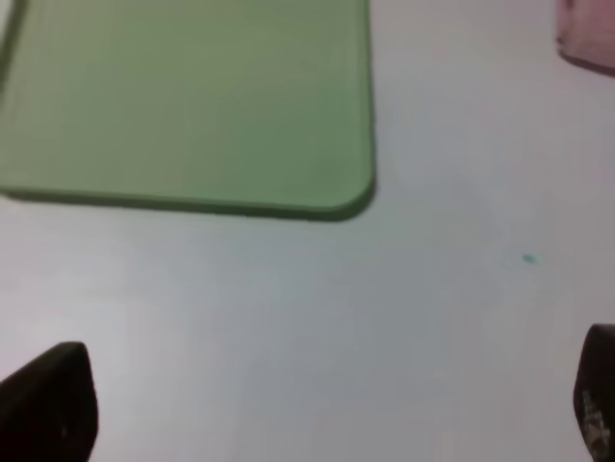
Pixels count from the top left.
To line up with the gripper, the pink towel @ <586, 21> must be moved to the left in this image.
In the frame, the green tray @ <199, 105> relative to the pink towel @ <586, 21> is on the left.
Vertical direction of the green tray @ <199, 105> from the pink towel @ <586, 21> in the frame: down
